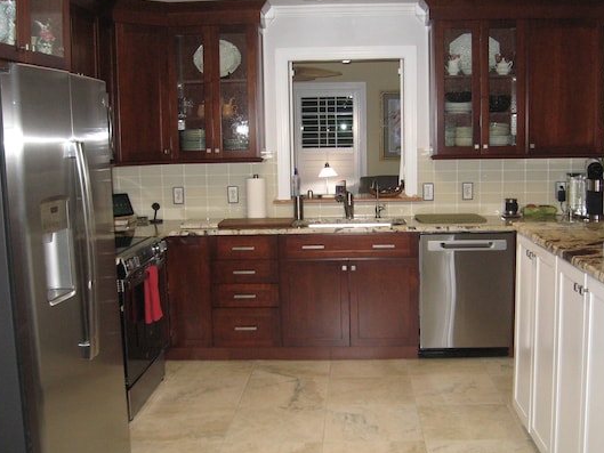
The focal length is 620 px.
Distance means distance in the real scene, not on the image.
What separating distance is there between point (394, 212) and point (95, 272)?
267 cm

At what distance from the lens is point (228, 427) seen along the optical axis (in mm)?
3252

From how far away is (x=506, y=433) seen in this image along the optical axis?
10.1 feet

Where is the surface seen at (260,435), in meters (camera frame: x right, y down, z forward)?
(-0.21, 1.06, 3.15)

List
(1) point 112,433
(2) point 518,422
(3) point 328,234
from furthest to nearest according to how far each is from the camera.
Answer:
1. (3) point 328,234
2. (2) point 518,422
3. (1) point 112,433

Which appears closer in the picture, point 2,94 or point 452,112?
point 2,94

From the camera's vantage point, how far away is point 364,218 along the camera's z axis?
4.51m

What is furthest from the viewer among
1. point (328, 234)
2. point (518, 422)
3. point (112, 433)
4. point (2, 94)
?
point (328, 234)

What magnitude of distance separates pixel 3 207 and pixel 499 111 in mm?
3302

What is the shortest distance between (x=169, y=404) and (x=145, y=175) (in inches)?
72.2

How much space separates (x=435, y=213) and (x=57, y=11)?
292 cm

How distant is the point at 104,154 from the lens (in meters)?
2.55

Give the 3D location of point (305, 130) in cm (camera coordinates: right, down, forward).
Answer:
(4, -111, 716)

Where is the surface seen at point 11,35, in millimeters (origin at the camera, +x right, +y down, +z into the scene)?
(-1034, -681, 2222)

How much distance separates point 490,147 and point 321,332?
171cm

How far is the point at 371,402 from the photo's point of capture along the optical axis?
3.51 meters

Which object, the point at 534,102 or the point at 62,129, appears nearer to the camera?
the point at 62,129

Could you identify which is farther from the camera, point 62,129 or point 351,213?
point 351,213

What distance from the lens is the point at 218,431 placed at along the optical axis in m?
3.20

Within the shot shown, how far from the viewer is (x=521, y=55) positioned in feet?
13.5

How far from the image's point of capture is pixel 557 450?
2.49 metres

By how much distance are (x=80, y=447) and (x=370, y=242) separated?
7.46 feet

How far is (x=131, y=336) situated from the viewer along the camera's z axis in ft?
10.9
